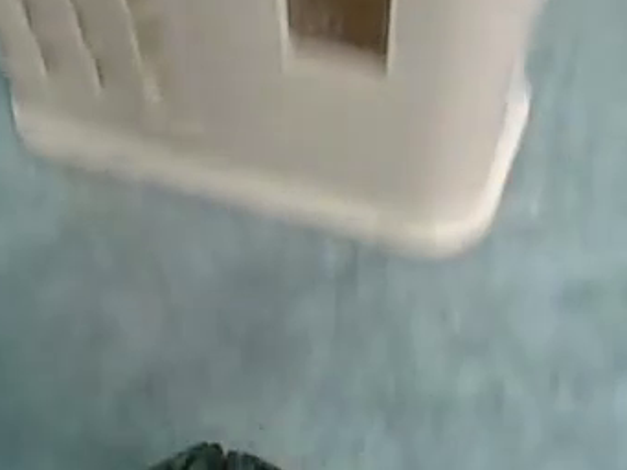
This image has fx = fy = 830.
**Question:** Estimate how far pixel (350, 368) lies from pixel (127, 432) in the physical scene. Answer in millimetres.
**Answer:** 54

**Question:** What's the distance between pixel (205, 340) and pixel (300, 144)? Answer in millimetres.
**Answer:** 53

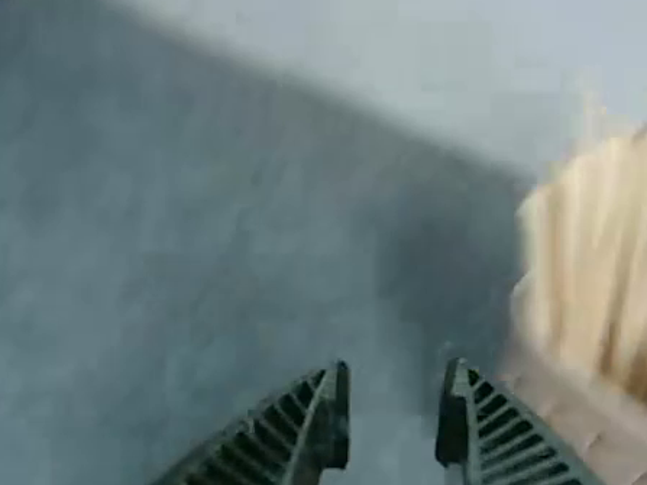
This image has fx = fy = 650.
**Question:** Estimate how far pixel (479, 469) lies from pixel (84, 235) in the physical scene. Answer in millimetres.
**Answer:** 360

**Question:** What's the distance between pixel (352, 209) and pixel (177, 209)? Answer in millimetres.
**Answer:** 112

